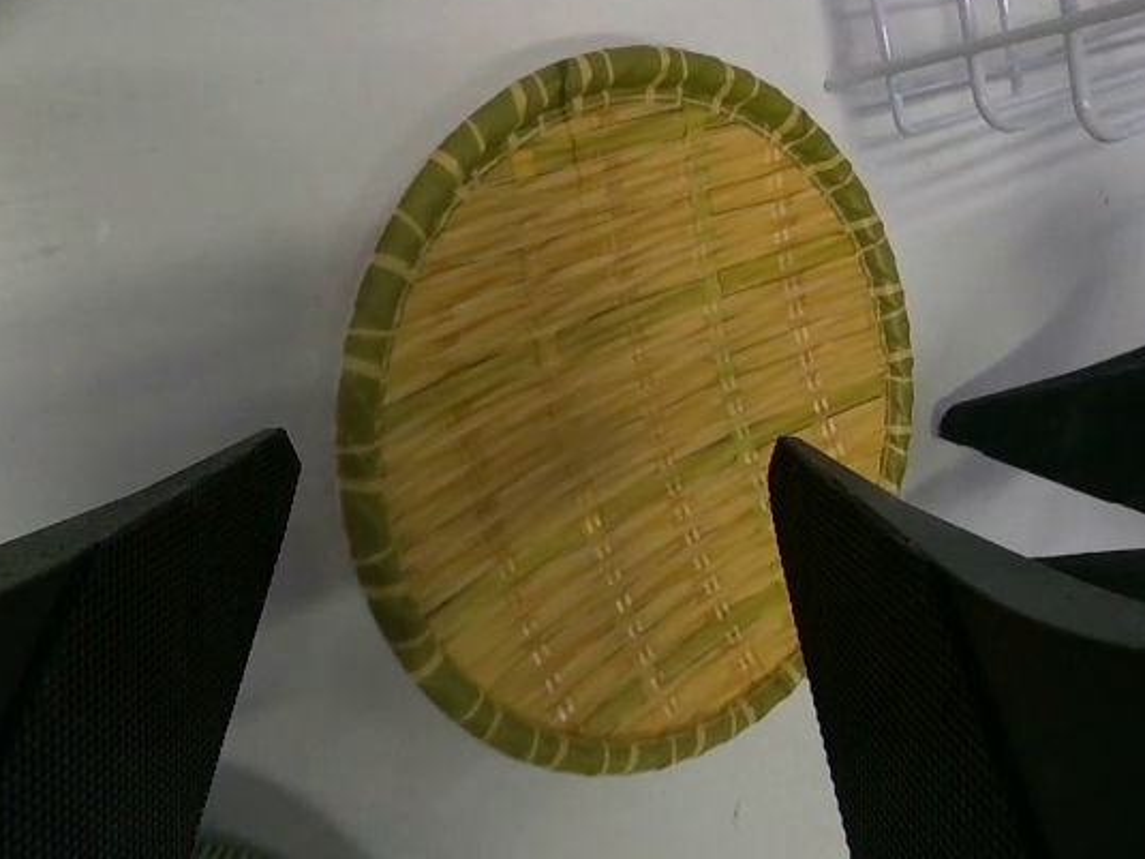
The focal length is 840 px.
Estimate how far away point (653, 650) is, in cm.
20.9
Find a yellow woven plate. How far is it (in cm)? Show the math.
Position in the image: (632, 281)
Opposite edges: (459, 721), (774, 91)
Size in pixels = sqrt((774 - 459)**2 + (721 - 91)**2) = 704 px
True size ~ 17.2 cm
Distance from the camera = focal length * true size / size in pixels = 840 * 17.2 / 704 = 20.5 cm
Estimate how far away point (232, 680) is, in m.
0.126
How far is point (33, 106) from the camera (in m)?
0.148
